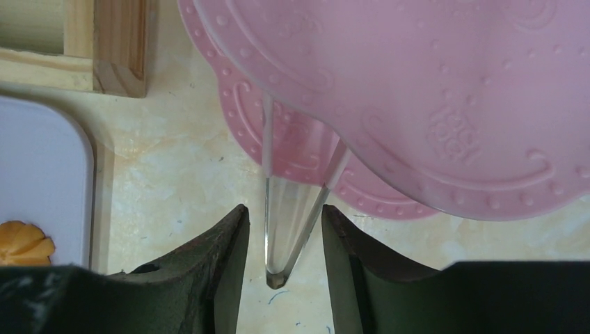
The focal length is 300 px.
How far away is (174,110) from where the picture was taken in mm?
198

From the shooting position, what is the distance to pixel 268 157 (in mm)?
185

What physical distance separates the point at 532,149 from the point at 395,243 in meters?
0.145

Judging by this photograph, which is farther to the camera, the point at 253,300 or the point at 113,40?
the point at 253,300

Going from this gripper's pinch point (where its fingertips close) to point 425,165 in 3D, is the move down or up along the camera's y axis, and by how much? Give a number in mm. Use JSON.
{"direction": "up", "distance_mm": 21}

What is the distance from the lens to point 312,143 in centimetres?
19.2

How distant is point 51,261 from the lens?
21.3cm

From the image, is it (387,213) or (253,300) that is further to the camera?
(253,300)

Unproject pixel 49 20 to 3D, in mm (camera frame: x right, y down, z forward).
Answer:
(-153, -92, 184)

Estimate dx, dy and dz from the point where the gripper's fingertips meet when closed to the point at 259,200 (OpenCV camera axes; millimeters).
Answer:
(-21, 2, 60)

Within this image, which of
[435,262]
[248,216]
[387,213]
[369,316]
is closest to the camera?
[369,316]

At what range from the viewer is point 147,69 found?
0.192 meters

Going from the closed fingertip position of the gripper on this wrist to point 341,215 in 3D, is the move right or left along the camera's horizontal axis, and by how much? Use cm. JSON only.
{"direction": "right", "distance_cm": 2.3}

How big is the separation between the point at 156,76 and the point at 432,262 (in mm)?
229

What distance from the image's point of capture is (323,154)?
19.3 centimetres

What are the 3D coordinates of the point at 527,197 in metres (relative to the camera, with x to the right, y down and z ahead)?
(0.062, 0.008, 0.080)

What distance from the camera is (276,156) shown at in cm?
18.6

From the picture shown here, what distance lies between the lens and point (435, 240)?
21.3 centimetres

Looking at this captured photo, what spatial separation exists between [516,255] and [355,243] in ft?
0.622

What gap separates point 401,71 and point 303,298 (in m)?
0.187

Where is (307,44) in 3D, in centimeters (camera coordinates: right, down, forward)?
(0.3, -3.3, 8.0)

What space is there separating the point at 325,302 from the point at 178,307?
0.188 metres

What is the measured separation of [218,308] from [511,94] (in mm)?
101

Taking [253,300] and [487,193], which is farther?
[253,300]

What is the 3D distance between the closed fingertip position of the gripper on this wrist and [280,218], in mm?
64

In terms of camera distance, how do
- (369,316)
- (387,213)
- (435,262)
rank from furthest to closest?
(435,262), (387,213), (369,316)

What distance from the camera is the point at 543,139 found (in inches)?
3.18
